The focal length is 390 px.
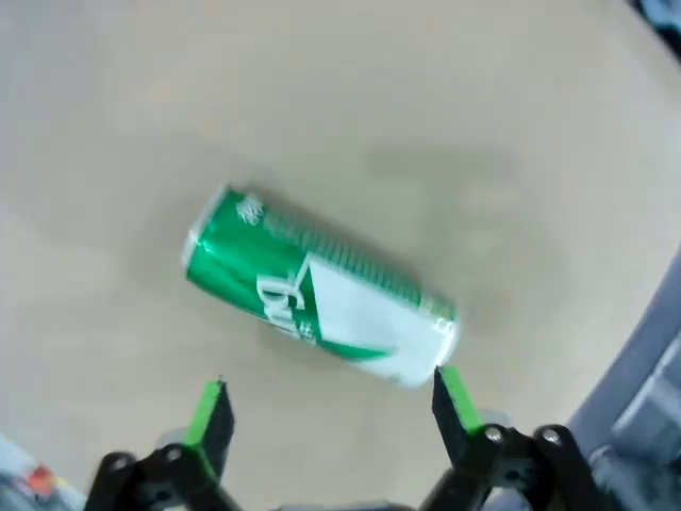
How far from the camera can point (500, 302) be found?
0.228 metres

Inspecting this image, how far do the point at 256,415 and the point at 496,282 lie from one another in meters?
0.180

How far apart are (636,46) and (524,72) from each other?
0.115 metres

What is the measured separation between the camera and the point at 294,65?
18.8cm

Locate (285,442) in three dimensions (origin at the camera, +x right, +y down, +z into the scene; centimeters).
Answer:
(-3.9, 12.7, 25.0)

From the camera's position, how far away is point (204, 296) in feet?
0.720

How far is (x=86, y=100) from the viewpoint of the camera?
0.607 feet

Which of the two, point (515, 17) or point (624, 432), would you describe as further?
point (624, 432)

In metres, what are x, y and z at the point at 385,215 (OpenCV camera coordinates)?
(0.025, -0.027, 0.211)

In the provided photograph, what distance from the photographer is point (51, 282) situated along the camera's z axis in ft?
0.700

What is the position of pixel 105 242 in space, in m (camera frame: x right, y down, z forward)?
(-0.147, -0.013, 0.208)

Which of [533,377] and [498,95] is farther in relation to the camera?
[533,377]

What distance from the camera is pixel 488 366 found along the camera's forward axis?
0.240 metres

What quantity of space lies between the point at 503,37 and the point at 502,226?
116mm

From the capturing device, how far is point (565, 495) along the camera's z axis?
0.218 ft

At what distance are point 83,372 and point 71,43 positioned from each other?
9.12 inches

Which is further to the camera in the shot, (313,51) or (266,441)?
(266,441)

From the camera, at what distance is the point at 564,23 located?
7.16 inches

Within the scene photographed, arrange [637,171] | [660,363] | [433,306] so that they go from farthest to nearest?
[660,363]
[637,171]
[433,306]

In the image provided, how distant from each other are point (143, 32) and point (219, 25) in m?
0.049

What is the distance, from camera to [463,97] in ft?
0.640

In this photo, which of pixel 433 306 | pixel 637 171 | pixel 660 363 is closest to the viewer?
pixel 433 306
